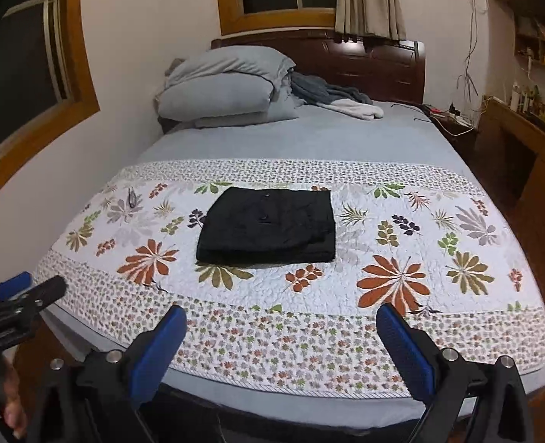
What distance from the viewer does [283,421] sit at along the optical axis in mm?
292

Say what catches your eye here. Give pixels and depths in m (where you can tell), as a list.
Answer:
- pants (267, 226): 0.590 m
- window (31, 72)

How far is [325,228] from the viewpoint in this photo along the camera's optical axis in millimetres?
573

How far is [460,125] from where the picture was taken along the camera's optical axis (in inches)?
53.72

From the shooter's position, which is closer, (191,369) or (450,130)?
(191,369)

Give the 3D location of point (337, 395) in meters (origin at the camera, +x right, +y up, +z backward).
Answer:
(0.111, -0.298, -0.315)

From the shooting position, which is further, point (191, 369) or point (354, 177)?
point (354, 177)

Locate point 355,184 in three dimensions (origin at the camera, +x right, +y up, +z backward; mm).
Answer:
(270, 122, -732)

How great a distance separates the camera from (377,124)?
117.2 cm

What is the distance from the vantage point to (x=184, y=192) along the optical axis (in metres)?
0.81

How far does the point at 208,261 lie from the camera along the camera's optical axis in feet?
1.80

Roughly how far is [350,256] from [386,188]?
333mm

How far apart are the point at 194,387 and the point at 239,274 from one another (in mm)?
263

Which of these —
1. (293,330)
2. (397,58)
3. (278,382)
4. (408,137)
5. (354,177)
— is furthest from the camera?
(397,58)

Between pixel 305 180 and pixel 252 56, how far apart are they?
92.7 centimetres

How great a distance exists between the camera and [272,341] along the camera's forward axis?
0.40 metres

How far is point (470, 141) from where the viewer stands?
140.4 cm

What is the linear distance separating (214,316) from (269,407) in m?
0.21
